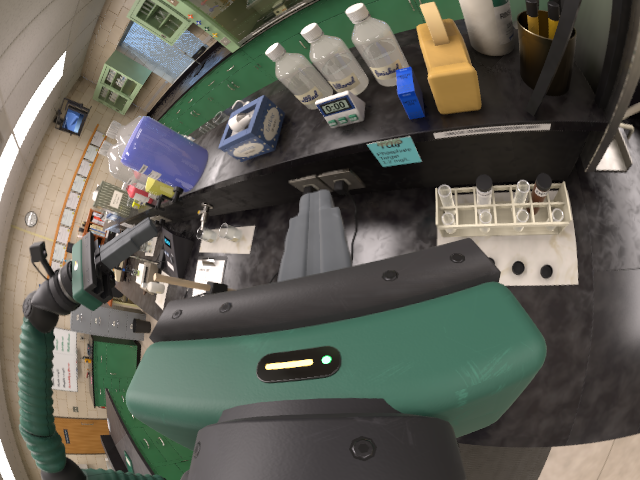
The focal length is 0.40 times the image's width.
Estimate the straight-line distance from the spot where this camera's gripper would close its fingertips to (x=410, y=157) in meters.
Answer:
0.30

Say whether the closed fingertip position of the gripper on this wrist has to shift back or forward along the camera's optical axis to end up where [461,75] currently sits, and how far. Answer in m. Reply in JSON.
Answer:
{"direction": "forward", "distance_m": 0.059}

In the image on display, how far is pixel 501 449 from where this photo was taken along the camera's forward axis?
2.604 ft

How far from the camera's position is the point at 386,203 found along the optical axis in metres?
0.61

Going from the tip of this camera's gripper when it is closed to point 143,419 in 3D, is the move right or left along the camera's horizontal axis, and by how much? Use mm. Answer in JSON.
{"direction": "left", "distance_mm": 47}

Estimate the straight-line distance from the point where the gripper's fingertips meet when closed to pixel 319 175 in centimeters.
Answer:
40.9

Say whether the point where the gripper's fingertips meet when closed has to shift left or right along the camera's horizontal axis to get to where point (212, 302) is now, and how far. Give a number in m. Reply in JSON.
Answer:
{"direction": "left", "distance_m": 0.035}

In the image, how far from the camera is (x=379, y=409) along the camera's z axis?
1.46 inches

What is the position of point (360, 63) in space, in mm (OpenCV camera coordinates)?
(89, -386, 462)

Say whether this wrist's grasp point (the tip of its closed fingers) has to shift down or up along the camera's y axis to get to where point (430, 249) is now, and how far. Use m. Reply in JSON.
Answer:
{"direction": "down", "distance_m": 0.027}

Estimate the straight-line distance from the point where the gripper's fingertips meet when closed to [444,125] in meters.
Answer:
0.27

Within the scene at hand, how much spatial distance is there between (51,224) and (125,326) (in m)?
2.14

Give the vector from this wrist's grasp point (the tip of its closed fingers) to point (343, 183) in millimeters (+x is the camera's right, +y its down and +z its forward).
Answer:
(54, -104, 382)

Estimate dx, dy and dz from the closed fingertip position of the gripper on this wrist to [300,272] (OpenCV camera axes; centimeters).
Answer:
(-0.7, 3.7, -8.6)

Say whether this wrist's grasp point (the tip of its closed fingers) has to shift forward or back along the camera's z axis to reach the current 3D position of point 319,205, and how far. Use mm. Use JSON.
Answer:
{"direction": "back", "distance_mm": 31}

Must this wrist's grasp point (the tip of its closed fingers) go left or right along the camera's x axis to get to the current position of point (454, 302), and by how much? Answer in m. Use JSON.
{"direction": "right", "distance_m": 0.032}

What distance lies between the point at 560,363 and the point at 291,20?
266.2 cm

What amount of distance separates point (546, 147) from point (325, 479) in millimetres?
525

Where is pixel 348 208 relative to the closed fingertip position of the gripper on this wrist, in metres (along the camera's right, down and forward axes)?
(0.076, -0.059, 0.482)

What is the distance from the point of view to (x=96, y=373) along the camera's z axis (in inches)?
100.41
